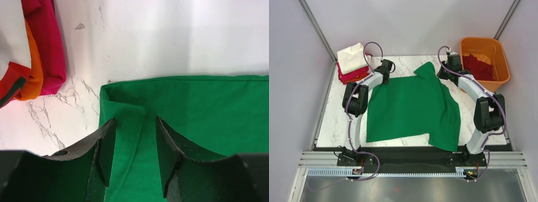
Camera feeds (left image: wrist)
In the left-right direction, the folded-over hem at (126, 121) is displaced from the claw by 9 millimetres to the left.
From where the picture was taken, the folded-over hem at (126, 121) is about 161 millimetres away.
